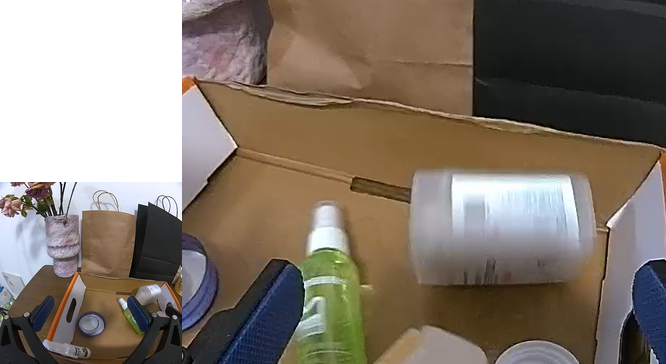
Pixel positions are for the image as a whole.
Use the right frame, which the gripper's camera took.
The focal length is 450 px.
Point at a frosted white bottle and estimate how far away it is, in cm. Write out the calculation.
Position in the image: (502, 226)
Edge pixels: (409, 228), (595, 228)
Span in the image = 595 − 409 = 186 px
True span ≈ 8.9 cm
Depth = focal length × true span / span in the image = 450 × 8.9 / 186 = 21.5 cm
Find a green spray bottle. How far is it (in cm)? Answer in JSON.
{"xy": [330, 336], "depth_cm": 17.3}
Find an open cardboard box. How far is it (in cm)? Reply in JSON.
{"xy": [630, 226], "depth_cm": 22.5}
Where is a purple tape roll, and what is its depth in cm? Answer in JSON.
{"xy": [205, 287], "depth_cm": 21.0}
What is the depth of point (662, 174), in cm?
20.7
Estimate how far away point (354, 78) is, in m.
0.347
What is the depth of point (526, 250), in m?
0.205
